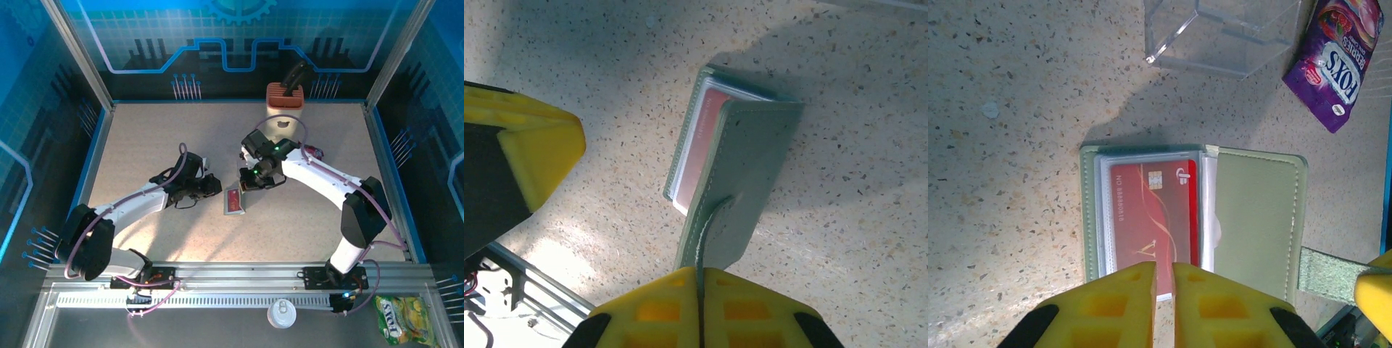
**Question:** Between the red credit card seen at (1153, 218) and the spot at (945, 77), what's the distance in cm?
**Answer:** 12.6 centimetres

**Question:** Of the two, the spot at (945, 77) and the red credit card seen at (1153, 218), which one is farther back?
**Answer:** the red credit card seen at (1153, 218)

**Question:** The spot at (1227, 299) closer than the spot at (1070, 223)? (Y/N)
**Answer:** Y

